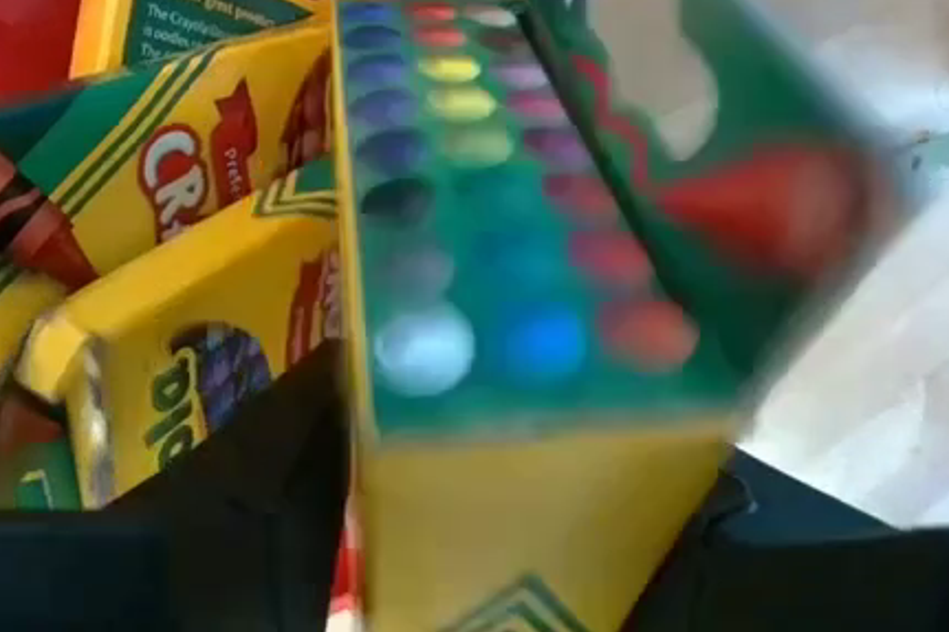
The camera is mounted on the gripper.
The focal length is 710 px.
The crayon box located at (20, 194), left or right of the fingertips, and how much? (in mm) left: 54
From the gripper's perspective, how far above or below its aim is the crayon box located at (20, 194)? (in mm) up: 31
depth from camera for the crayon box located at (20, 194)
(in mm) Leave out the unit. 89
